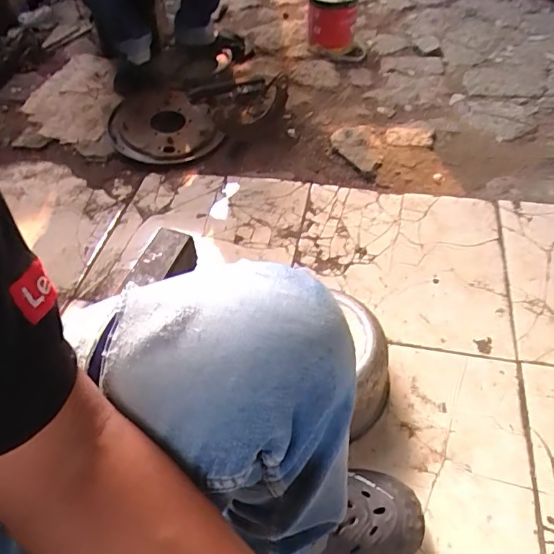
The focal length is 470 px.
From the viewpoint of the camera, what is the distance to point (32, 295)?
247mm

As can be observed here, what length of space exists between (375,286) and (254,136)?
48.9 cm

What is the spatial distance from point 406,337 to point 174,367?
61.2 centimetres

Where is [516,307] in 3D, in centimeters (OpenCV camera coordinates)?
(43.0, 5.5, 84.6)

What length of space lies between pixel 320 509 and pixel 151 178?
0.843 m

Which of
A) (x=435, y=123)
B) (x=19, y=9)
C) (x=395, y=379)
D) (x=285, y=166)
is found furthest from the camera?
(x=19, y=9)

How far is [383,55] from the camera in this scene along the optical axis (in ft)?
4.311

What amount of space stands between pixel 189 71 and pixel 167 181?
49.2 cm

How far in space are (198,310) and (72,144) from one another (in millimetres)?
1042

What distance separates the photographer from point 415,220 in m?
0.997

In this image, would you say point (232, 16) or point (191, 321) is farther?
point (232, 16)

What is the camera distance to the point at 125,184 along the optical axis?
1.088 metres

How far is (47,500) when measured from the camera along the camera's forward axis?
10.17 inches

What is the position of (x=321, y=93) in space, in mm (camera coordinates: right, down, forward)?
(118, -482, 1238)

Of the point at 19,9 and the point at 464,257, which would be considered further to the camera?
the point at 19,9

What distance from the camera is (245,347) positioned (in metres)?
0.271

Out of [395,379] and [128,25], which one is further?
[128,25]

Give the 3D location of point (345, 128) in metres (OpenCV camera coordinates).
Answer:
(0.167, -0.361, 1.147)

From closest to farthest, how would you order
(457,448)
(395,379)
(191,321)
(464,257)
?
(191,321), (457,448), (395,379), (464,257)

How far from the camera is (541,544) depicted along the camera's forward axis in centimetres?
61.0

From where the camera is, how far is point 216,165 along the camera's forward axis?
108.2cm

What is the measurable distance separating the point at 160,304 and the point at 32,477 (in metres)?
0.117

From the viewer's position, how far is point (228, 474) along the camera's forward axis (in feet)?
0.993
